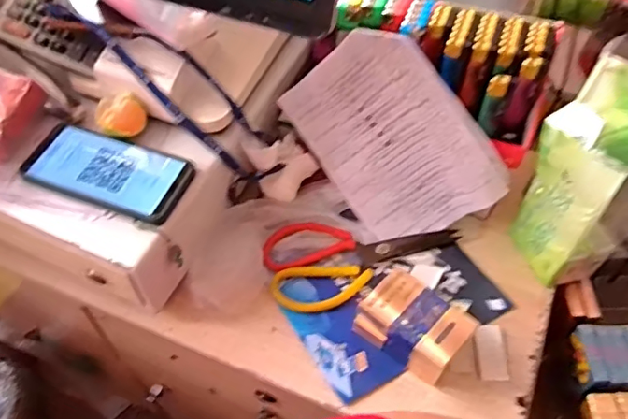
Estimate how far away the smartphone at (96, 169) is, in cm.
47.8
